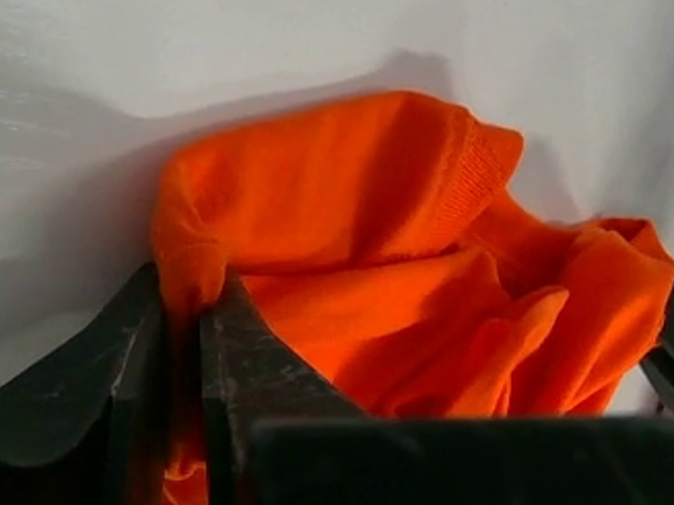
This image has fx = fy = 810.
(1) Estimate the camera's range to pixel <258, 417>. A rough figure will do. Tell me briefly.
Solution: Maybe 3 in.
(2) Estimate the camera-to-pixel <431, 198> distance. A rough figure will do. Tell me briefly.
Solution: Roughly 7 in from the viewpoint.
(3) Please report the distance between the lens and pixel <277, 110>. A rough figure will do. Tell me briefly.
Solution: I'd estimate 6 in.
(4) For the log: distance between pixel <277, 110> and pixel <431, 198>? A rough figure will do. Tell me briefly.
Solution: 2 in or so.
